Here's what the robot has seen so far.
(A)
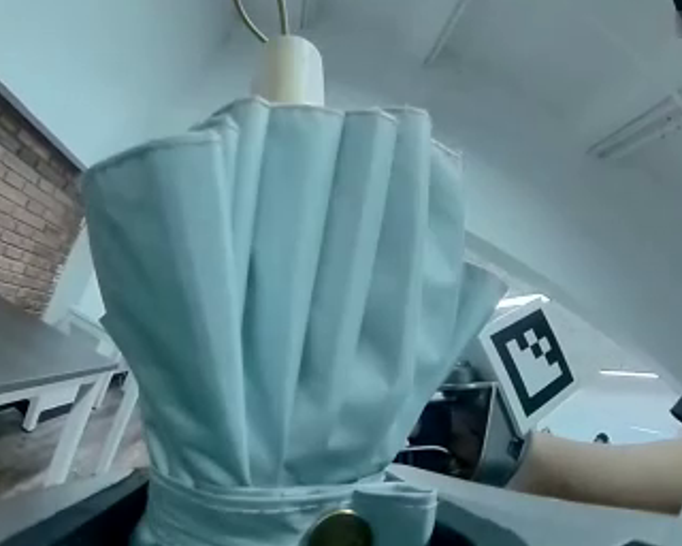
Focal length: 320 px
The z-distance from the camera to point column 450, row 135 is 7 feet.
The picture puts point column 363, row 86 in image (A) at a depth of 7 feet.
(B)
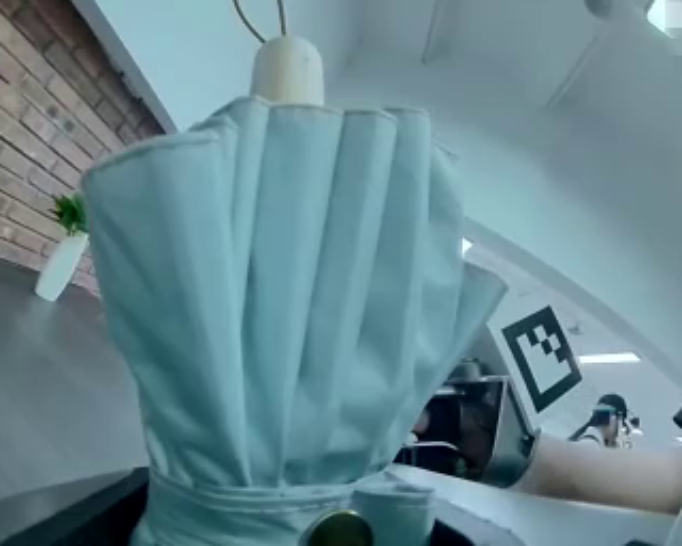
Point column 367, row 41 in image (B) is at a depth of 7 feet.
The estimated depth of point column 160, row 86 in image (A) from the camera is 5 feet.
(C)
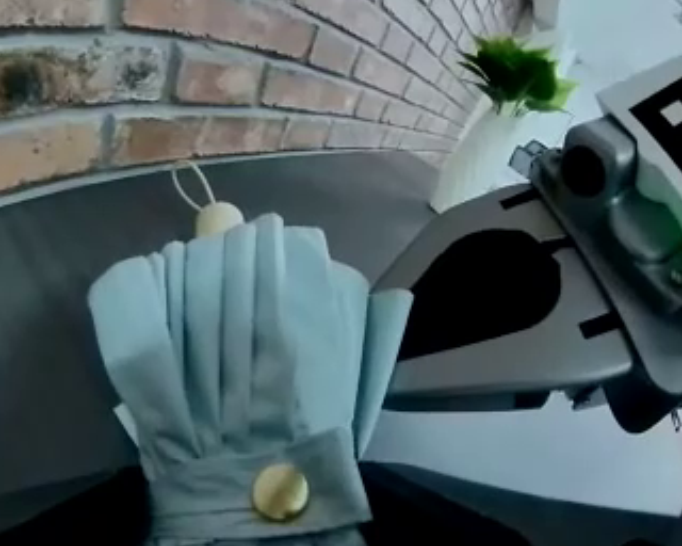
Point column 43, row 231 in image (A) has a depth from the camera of 4 feet.
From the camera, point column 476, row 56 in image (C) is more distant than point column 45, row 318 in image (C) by 1 foot.
